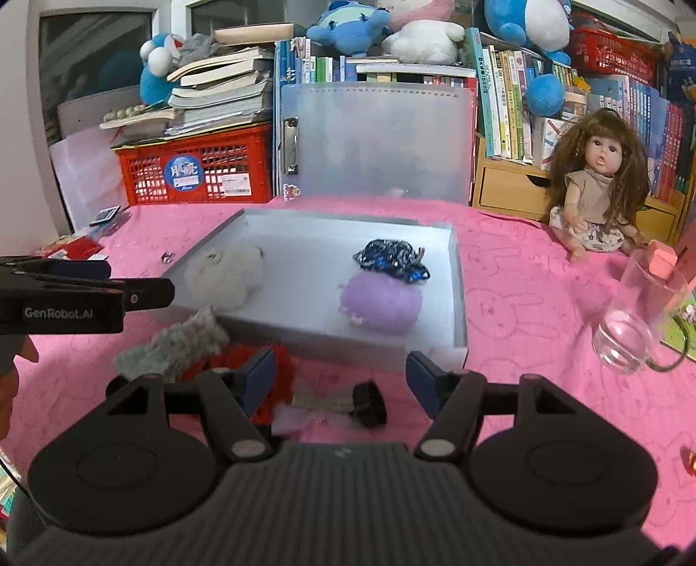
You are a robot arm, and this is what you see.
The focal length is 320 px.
viewer distance to the white plush at <226, 274>: 0.302 m
viewer distance to the purple plush at <381, 303>: 0.269 m
viewer distance to the doll at <596, 192>: 0.384 m
viewer distance to the black-handled brush at <370, 404>: 0.190 m
viewer distance to the dark blue sequin pouch at <392, 257>: 0.310 m
viewer distance to point <209, 140>: 0.526 m
sensor-to-point <208, 280> distance: 0.295 m
point-to-point distance the doll at <596, 192>–the white plush at <226, 274>: 0.536 m
